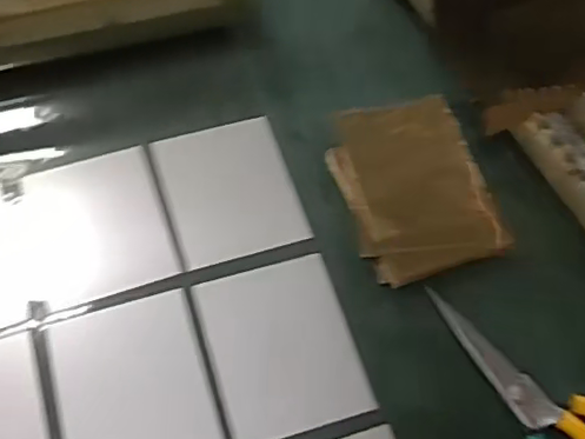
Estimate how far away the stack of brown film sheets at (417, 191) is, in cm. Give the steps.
Endpoints: (380, 106), (447, 271)
True size ≈ 11.6 cm
Size in the image = sqrt((447 - 380)^2 + (271 - 106)^2) = 178 px
Focal length ≈ 690 px
Distance from the camera = focal length * true size / size in the image = 690 * 11.6 / 178 = 45.0 cm
